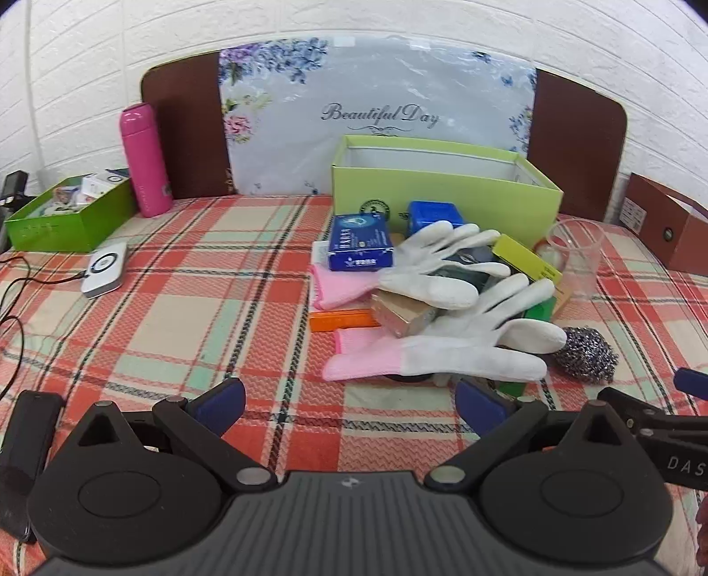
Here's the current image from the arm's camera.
* **the pink bottle at x=145, y=160 depth from viewpoint:** 42.5 centimetres
* **depth offset the open light-green box at x=443, y=188 relative to the steel scourer at x=582, y=352:** 12.5 centimetres
* **larger camera distance the point at x=572, y=340 or the white charger puck at x=104, y=268:** The white charger puck at x=104, y=268
* **nearest pick (the point at x=319, y=99, the blue carton at x=359, y=242):** The blue carton at x=359, y=242
* **camera range gap the point at x=532, y=80 over the point at x=200, y=448:** 29.9 centimetres
* **lens-to-point at x=515, y=310 distance:** 20.8 centimetres
